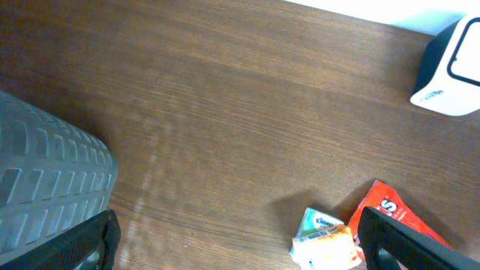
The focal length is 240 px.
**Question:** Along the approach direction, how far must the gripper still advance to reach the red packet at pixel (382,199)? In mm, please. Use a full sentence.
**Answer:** In the gripper's forward direction, the gap from the tips to the red packet at pixel (382,199) measures 216 millimeters.

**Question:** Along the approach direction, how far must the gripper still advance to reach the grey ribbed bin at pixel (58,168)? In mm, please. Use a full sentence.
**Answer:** In the gripper's forward direction, the gap from the tips to the grey ribbed bin at pixel (58,168) measures 118 millimeters.

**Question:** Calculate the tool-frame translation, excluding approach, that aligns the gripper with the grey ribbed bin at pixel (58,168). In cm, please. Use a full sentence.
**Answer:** The alignment correction needed for the grey ribbed bin at pixel (58,168) in the gripper frame is 17.0 centimeters to the left and 5.5 centimeters down.

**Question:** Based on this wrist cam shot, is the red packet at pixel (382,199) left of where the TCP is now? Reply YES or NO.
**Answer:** NO

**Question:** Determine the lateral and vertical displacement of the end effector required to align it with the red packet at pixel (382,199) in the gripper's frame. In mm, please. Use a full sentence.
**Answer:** Aligning the claw with the red packet at pixel (382,199) in the gripper frame takes 215 millimeters to the right and 175 millimeters down.

